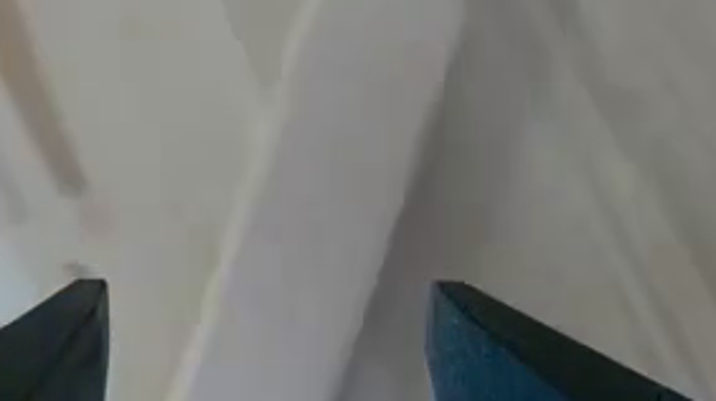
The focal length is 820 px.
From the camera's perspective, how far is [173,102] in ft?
0.57

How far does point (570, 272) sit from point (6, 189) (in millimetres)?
122

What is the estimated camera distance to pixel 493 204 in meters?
0.17

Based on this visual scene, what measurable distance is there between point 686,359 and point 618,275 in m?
0.02

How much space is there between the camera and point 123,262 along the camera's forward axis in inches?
6.99

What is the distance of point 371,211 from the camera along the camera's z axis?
0.560ft

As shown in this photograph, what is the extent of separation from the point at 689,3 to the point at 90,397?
0.433 ft

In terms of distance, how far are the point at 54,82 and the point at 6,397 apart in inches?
4.93

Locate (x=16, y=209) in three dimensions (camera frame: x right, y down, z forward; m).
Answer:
(-0.079, 0.002, 0.180)

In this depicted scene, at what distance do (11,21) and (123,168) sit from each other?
0.04 meters

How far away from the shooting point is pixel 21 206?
7.07 inches

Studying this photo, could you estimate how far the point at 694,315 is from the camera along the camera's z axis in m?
0.17

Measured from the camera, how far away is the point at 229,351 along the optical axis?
0.17 m

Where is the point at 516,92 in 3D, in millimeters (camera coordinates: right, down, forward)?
(30, -21, 168)

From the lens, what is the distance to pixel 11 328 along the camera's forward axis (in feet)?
0.27

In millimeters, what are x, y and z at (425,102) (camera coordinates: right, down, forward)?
(12, -20, 169)

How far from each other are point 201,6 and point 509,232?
0.08m

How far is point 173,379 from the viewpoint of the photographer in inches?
6.96
